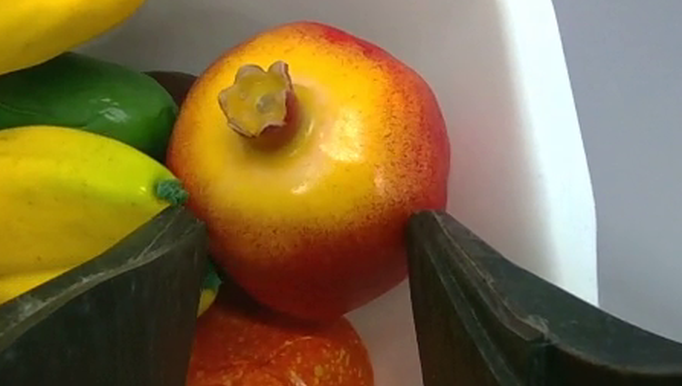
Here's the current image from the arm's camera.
> How far is the point at (26, 51) from where the picture was taken?
about 0.144m
> Say whether the point at (46, 223) is located less than 0.06m from the camera that shot this.
no
> How far off is the point at (313, 116) from whoever took this picture?
about 0.140m
> What's the depth of the point at (225, 339) in this frame?
about 0.177m
